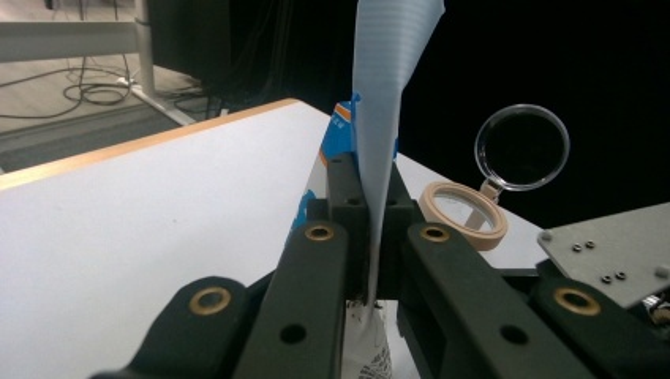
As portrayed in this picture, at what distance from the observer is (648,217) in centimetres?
18.6

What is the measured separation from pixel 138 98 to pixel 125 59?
12.56 inches

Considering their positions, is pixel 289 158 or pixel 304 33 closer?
pixel 289 158

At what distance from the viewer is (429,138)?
1.198 m

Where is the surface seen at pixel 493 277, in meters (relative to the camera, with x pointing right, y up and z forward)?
(0.030, -0.016, 0.063)

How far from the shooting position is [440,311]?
0.062m

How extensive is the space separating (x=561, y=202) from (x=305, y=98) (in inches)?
46.46

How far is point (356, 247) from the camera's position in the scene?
0.088m

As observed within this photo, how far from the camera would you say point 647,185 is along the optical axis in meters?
1.040

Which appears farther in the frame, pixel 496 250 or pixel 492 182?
pixel 496 250

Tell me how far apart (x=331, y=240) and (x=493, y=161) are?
0.312 m

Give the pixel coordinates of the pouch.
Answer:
[384, 101]

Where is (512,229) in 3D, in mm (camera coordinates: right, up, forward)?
(251, -57, 477)

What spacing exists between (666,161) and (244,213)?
122.5 cm

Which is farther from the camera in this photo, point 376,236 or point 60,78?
point 60,78

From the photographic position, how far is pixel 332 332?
52mm

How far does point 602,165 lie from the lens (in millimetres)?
1055

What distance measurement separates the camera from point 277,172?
45.0 centimetres
